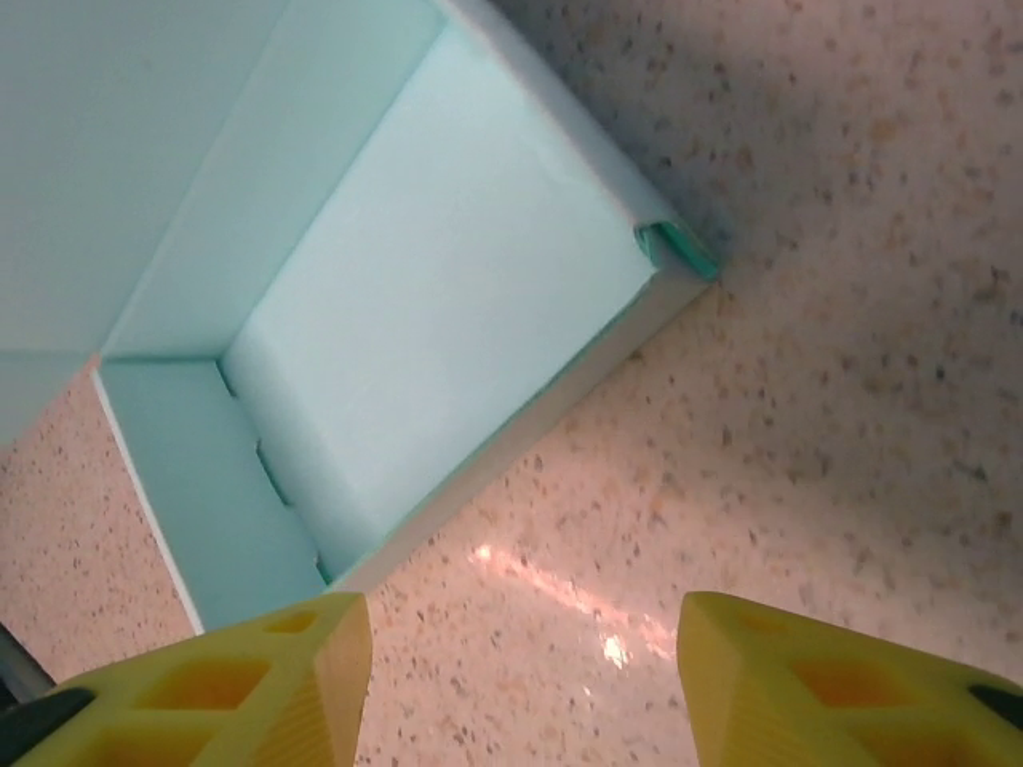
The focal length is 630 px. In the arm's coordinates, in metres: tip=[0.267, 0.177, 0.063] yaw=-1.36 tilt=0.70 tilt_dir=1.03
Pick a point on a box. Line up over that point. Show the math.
Box: at (432, 320)
Spot straight below the gripper: (651, 542)
Gap right in the picture ~ -0.061 m
Gap up in the picture ~ 0.054 m
Picture right, in the arm's axes = (cos(yaw), sin(yaw)) = (cos(-1.36), sin(-1.36)) = (0.209, -0.978)
Picture up, in the arm's axes = (-sin(yaw), cos(yaw)) = (0.978, 0.209)
Move = gap right * picture right + gap up * picture up = -0.061 * (0.209, -0.978) + 0.054 * (0.978, 0.209) = (0.040, 0.071) m
Goal = tip + move = (0.267, 0.177) + (0.040, 0.071) = (0.307, 0.248) m
Length of the move = sqrt(0.040**2 + 0.071**2) = 0.081 m
Already lined up (within 0.02 m)? 0.081 >= 0.02, so no
